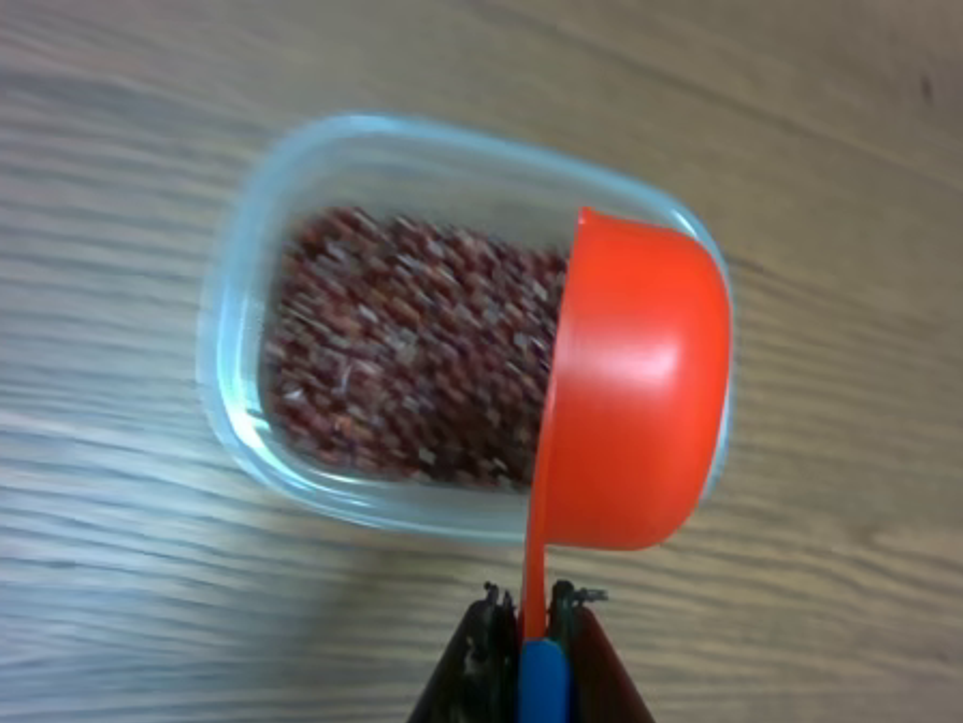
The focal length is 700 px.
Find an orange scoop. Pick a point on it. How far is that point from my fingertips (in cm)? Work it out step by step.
Where the fingertips would meet: at (549, 640), depth ~ 9.5 cm
Orange scoop: at (645, 323), depth ~ 10.7 cm
Forward = object depth - fingertip depth = 10.7 - 9.5 = 1.2 cm
Right of the fingertips ~ 1.5 cm
Down from the fingertips ~ -4.4 cm
Total distance = sqrt(forward**2 + right**2 + down**2) = sqrt(1.2**2 + 1.5**2 + (-4.4)**2) = 4.8 cm
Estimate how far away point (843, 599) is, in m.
0.33
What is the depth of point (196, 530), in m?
0.23
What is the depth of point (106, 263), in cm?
23.6
